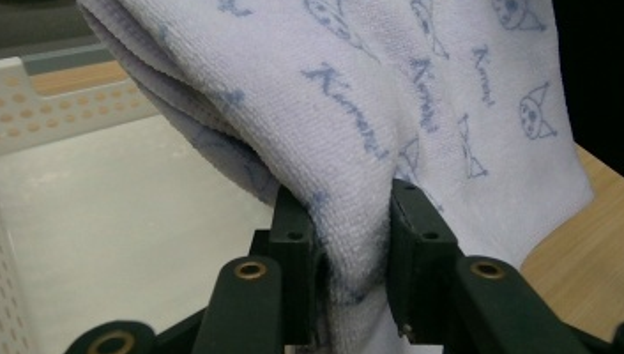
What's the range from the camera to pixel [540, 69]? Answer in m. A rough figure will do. 0.18
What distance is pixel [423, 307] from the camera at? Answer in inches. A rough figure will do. 3
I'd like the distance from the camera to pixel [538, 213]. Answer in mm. 171
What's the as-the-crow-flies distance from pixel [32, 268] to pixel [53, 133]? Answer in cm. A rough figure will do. 13
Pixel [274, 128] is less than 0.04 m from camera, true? no
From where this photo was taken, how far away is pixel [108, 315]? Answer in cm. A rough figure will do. 27
